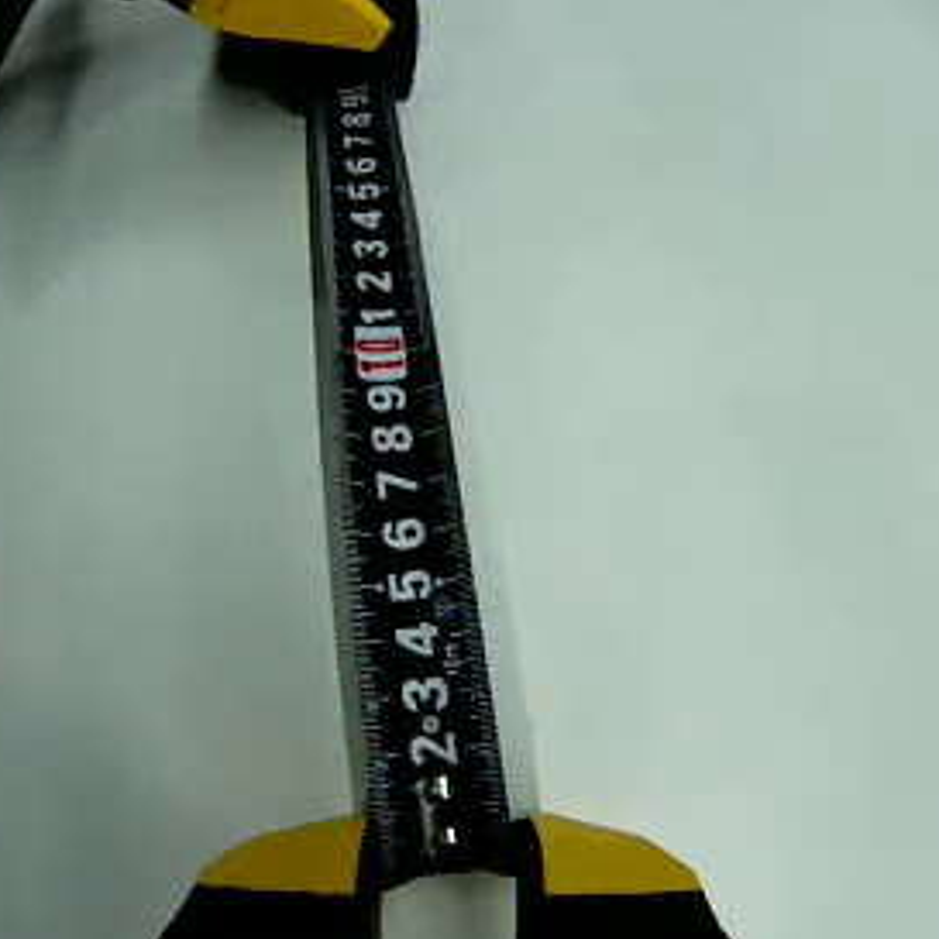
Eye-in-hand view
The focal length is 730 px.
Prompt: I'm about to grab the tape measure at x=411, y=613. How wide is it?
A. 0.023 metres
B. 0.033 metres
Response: A. 0.023 metres

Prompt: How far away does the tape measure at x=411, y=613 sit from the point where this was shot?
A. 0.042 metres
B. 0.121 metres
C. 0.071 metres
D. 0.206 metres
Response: B. 0.121 metres

